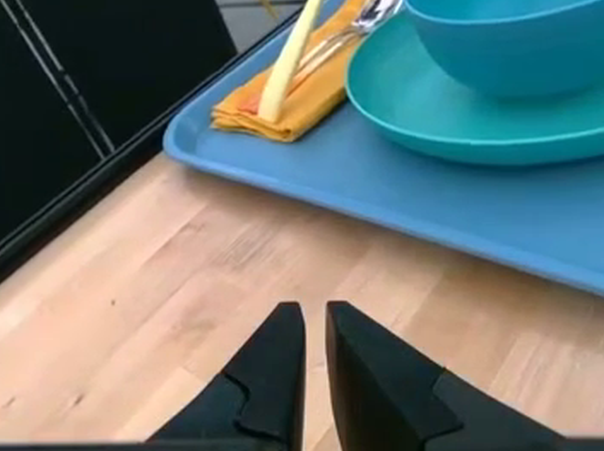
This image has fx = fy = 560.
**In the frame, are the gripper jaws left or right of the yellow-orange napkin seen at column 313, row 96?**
left

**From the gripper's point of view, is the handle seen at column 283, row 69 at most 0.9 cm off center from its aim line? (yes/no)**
no

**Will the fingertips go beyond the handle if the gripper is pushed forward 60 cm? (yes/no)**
yes

